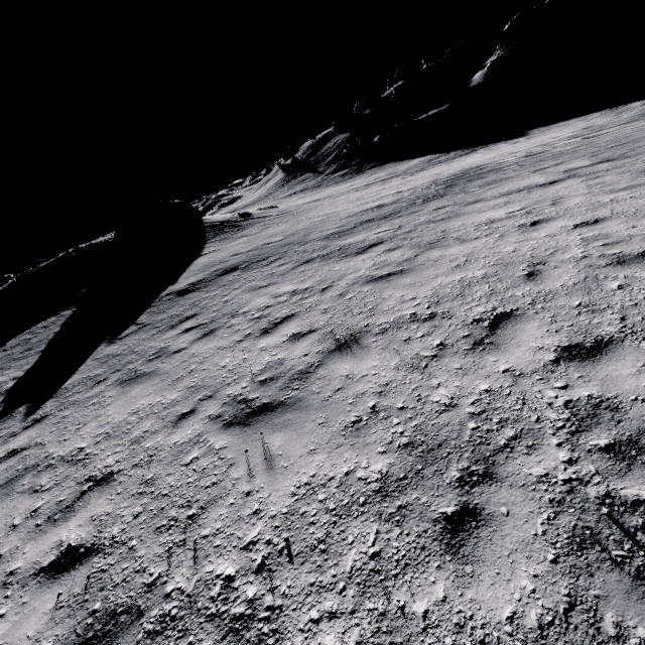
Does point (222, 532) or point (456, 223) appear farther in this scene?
point (456, 223)

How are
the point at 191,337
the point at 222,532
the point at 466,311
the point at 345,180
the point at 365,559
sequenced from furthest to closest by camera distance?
the point at 345,180
the point at 191,337
the point at 466,311
the point at 222,532
the point at 365,559

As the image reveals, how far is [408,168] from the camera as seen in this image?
119 feet

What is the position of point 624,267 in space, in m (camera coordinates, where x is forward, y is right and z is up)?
(4.39, 4.11, 0.75)

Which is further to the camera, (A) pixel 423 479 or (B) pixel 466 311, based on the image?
(B) pixel 466 311

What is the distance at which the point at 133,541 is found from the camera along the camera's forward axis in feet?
10.8

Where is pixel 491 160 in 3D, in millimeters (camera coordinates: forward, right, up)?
(20078, 10510, 10070)

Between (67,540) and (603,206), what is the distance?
34.0 ft

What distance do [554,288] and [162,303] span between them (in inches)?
471

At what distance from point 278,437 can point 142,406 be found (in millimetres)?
3317

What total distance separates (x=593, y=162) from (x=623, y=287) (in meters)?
9.56

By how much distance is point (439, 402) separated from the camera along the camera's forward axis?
3463 millimetres

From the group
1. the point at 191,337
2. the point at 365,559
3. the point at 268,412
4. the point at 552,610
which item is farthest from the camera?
the point at 191,337

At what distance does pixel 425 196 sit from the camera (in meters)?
14.4

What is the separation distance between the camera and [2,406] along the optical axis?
28.2 ft

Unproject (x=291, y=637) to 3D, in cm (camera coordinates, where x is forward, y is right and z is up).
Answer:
(216, -21, -211)

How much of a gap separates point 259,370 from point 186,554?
2814 mm

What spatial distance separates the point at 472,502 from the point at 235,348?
508 cm

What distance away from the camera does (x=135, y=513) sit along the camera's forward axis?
11.9 ft

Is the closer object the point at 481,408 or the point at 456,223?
the point at 481,408

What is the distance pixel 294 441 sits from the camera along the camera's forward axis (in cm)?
372

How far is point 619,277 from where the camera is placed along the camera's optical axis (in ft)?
13.9

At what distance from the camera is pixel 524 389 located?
10.6 feet
